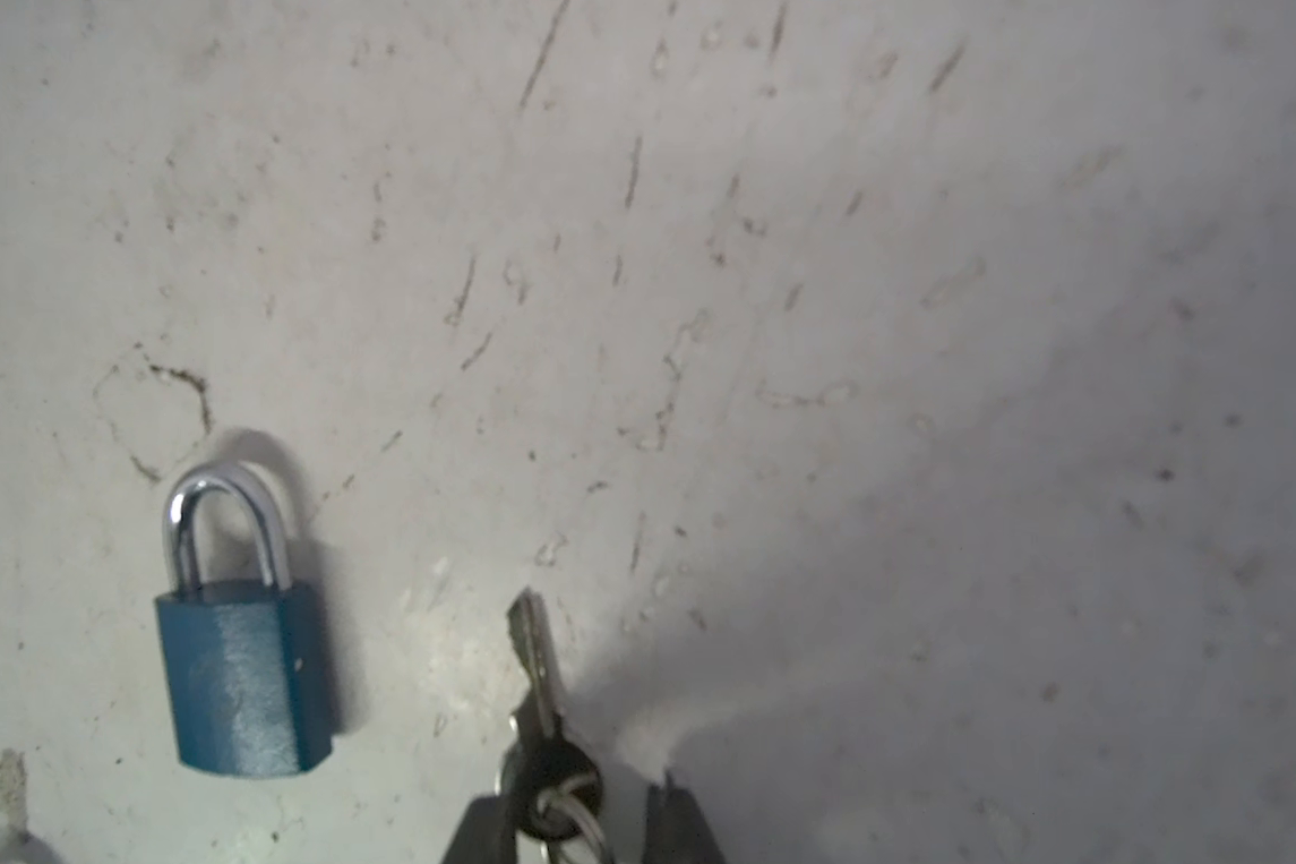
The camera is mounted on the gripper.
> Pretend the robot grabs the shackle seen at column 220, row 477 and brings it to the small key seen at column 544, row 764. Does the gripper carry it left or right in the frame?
Right.
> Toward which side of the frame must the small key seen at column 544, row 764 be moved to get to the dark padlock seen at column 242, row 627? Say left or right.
Left.
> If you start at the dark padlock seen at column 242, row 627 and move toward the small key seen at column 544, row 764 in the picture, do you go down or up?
Down.
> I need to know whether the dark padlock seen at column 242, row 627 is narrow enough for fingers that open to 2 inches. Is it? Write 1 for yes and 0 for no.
1
